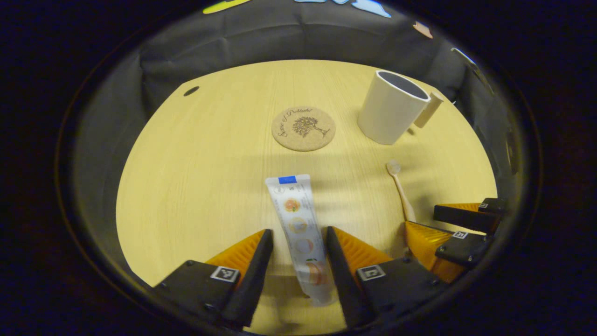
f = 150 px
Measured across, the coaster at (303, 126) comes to 9.7cm.
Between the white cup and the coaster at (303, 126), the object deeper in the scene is the coaster.
